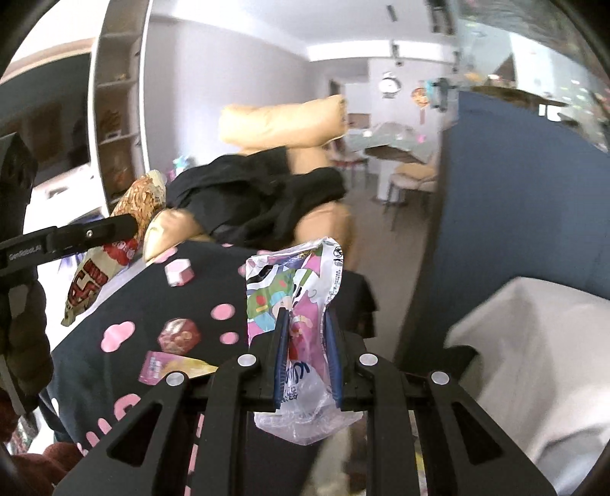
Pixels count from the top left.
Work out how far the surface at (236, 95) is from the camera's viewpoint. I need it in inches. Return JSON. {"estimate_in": 92.2}
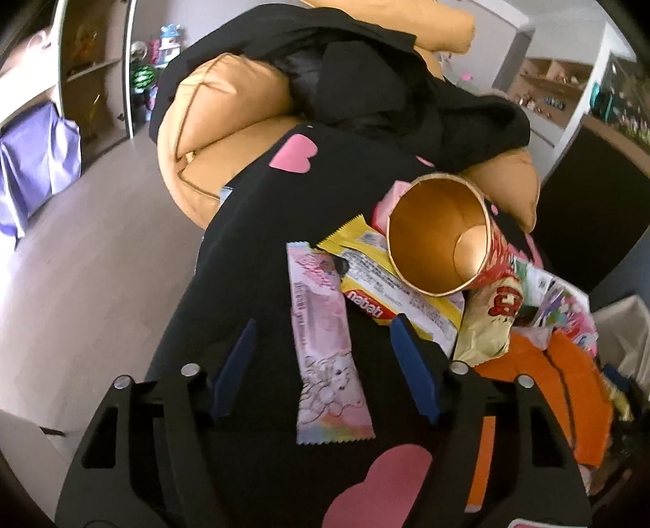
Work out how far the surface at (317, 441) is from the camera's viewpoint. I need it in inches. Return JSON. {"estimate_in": 3.8}
